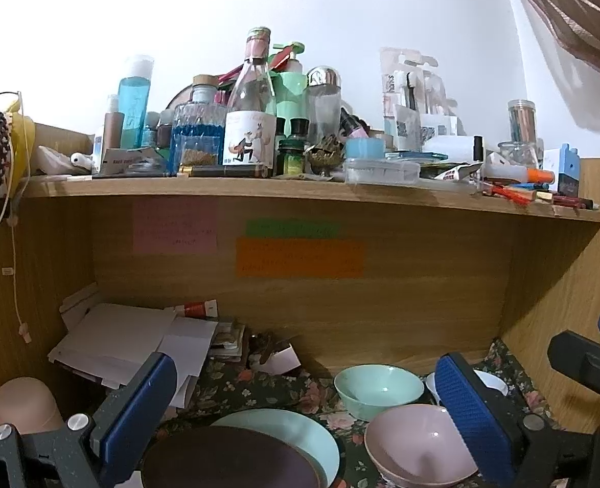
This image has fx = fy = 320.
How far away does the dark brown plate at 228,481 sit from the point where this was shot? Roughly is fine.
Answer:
Somewhere near 28 centimetres.
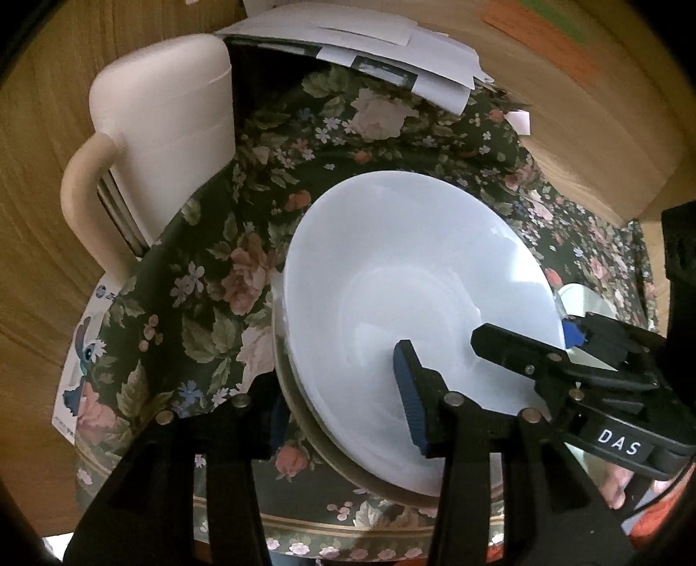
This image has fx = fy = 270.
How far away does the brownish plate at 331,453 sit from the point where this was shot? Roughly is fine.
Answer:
Somewhere near 7 centimetres.
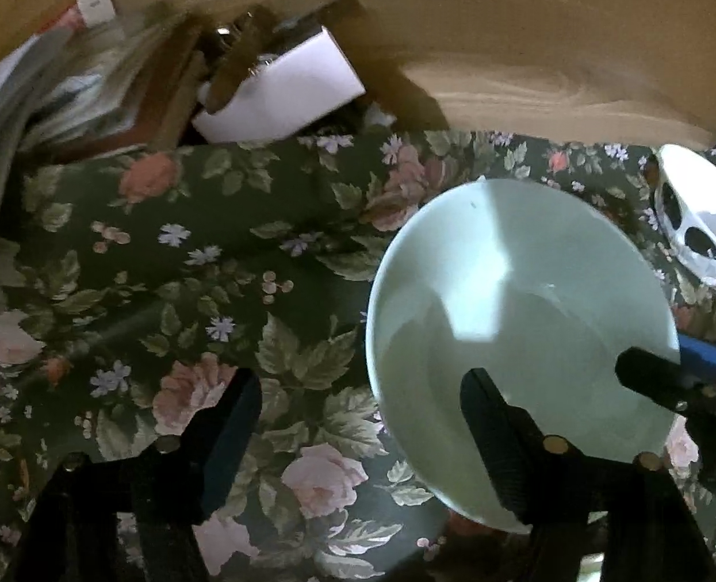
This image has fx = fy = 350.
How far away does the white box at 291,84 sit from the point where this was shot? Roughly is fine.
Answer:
Somewhere near 12 centimetres.
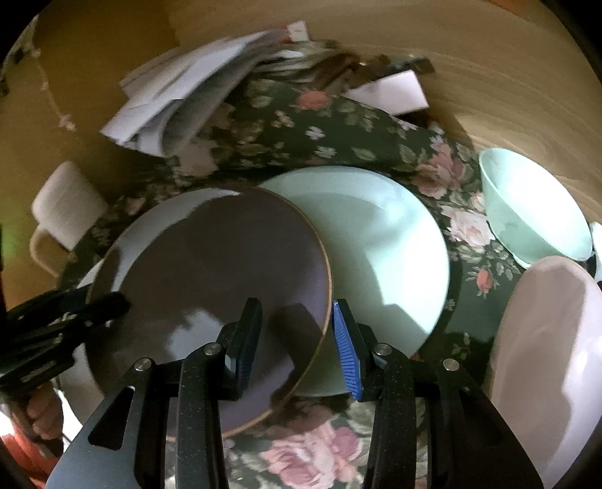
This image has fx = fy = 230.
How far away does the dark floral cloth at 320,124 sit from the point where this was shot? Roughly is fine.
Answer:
Somewhere near 15 centimetres.
